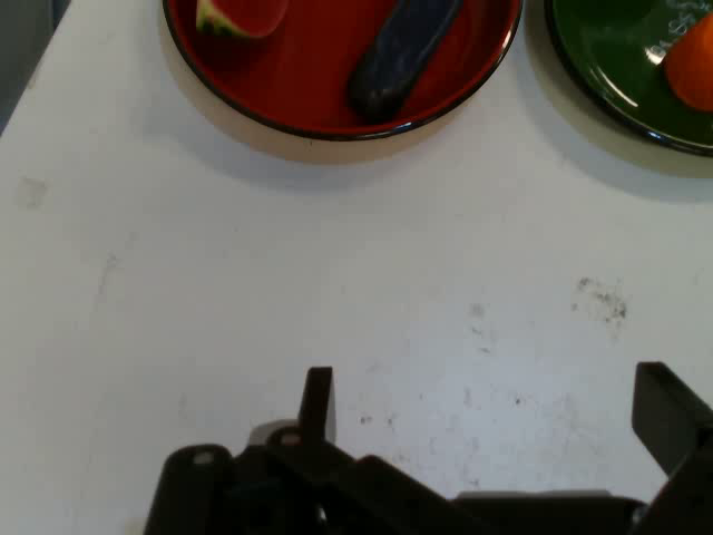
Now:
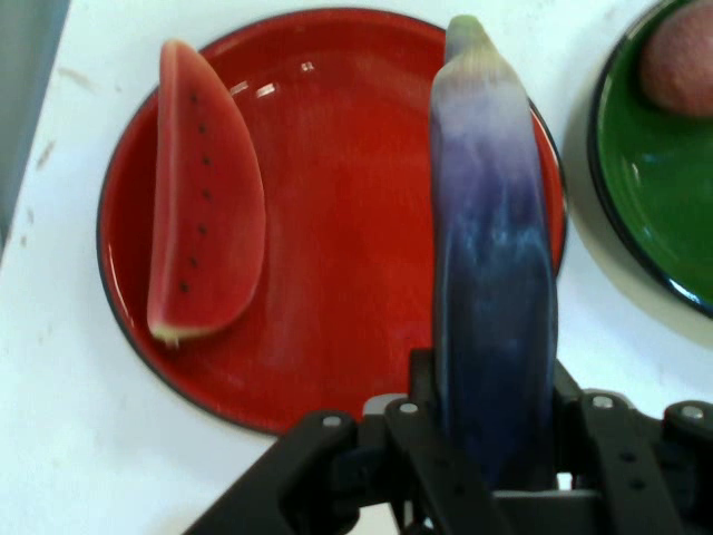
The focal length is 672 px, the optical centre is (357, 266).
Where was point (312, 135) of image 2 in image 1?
out of view
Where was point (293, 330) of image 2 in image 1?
[297, 73]
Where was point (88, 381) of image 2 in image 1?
[133, 77]
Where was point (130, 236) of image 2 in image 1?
out of view
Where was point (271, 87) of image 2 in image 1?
out of view
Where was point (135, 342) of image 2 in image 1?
[179, 38]
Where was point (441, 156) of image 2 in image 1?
out of view
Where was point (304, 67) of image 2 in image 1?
out of view
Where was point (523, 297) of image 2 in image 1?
out of view
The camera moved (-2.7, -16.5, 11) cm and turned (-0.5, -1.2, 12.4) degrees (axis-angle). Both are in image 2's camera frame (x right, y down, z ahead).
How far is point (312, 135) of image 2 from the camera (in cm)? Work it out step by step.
Same point in image 1: out of view, so can't triangulate
Estimated depth ≈ 40.2 cm
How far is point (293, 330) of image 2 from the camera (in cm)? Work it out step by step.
Same point in image 1: (297, 73)
Lens distortion: small
With the camera's turn undone = (297, 73) rotated by (0.5, 1.2, -12.4) degrees = (270, 83)
Parallax in y = 83 - 330 = -247 px
Pixels from centre = 83 - 266 = -183 px
Depth = (focal length * move down - pixels from centre * move ahead) / parallax = (672 * (-16.5) - (-183) * 11) / (-247) = (-11088 - (-2013)) / (-247) = -9075 / (-247) = 36.7 cm
